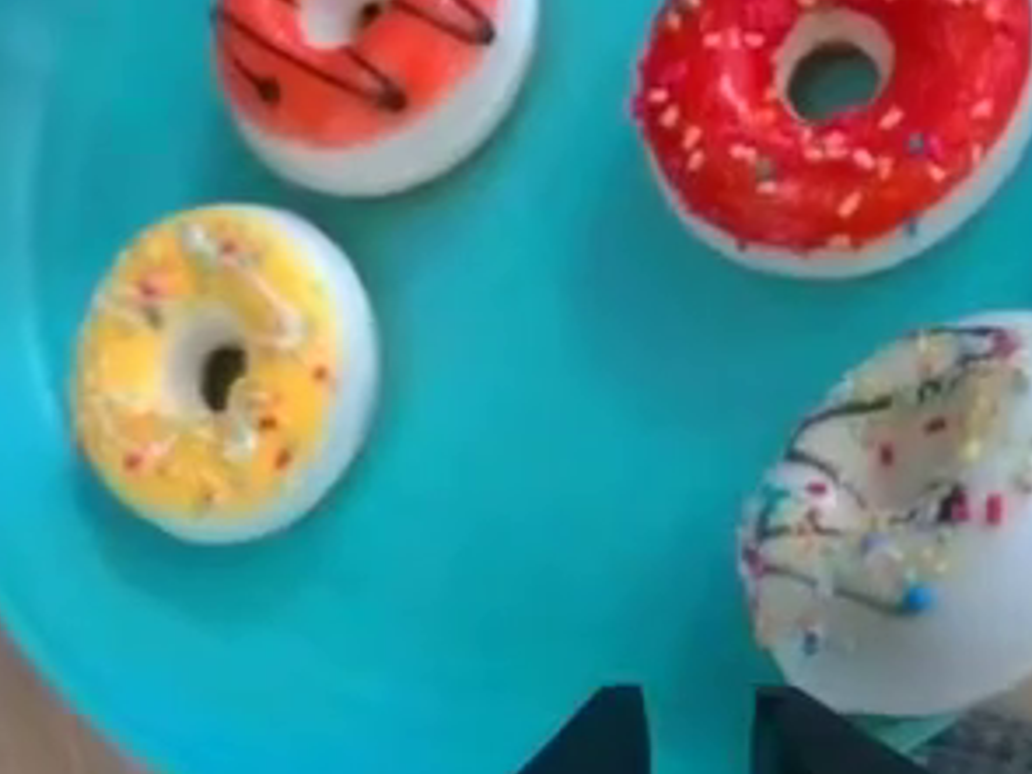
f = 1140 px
From the camera's viewpoint, on which side of the orange-topped donut at 379,19 is the yellow donut at 222,379 not located: left or right?
Answer: right
In standard pixel coordinates, does the yellow donut at 222,379 have a larger x-coordinate than the orange-topped donut at 379,19?
Answer: no
